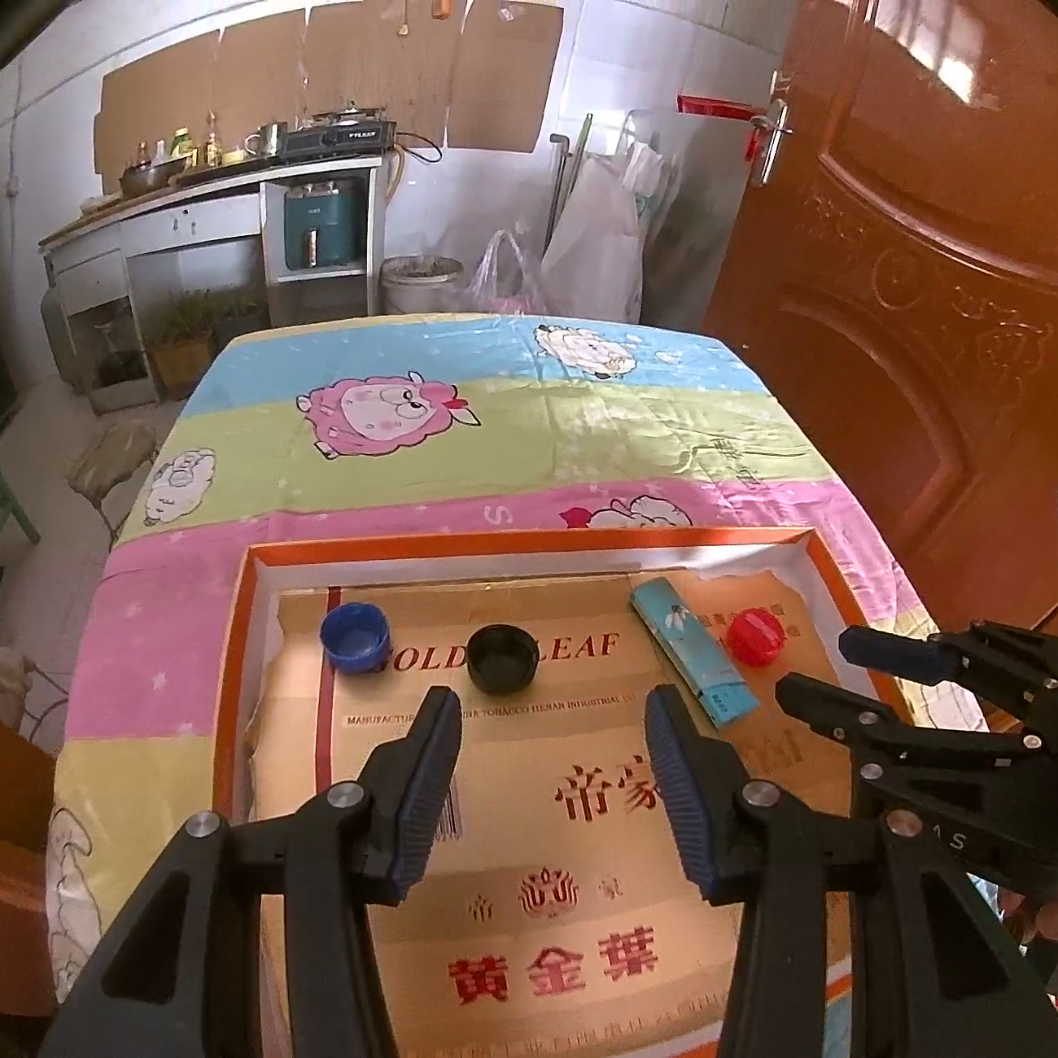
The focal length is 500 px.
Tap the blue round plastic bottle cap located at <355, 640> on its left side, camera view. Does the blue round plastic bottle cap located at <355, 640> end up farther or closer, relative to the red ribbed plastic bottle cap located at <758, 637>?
closer
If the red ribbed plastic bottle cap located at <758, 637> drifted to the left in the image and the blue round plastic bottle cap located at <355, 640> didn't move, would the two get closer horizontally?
yes
